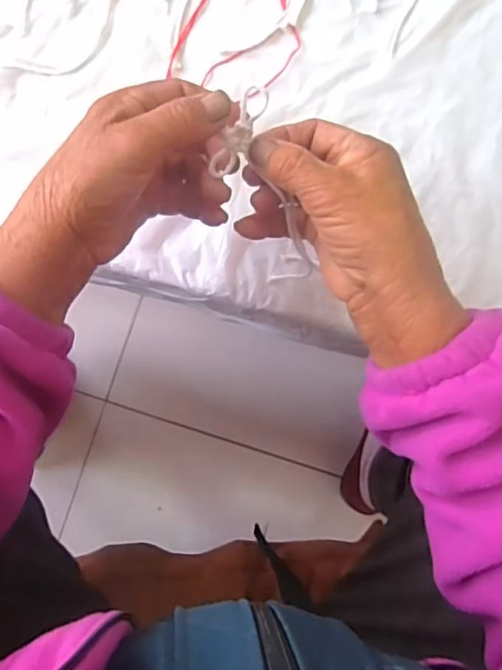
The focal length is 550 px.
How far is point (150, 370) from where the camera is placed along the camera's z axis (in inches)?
31.53

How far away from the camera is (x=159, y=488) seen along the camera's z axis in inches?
31.42

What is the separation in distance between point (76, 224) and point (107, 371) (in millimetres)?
562

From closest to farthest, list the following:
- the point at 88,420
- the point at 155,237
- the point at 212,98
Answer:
the point at 212,98 < the point at 155,237 < the point at 88,420

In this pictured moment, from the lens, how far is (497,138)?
417 mm

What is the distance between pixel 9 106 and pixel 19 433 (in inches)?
9.96

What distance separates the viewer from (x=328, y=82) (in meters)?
0.405

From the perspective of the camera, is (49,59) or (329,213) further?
(49,59)

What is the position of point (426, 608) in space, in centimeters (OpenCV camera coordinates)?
(11.7, 18.4, 39.3)

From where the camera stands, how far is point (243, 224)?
32.1cm

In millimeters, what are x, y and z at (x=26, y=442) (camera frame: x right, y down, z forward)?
(-110, 52, 267)

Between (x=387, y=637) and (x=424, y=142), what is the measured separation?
0.350 m

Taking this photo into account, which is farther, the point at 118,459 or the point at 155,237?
the point at 118,459

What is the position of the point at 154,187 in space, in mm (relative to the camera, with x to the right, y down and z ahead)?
(-58, -87, 318)

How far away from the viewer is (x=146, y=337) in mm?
801

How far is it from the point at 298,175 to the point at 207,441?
0.587 meters

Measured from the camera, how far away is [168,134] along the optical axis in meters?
0.258

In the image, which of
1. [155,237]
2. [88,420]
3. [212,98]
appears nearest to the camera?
[212,98]

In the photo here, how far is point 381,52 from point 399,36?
0.066 ft

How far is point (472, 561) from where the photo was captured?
0.291 meters

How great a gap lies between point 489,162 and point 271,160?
217 mm

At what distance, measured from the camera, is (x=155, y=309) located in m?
0.799

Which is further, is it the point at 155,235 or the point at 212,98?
the point at 155,235
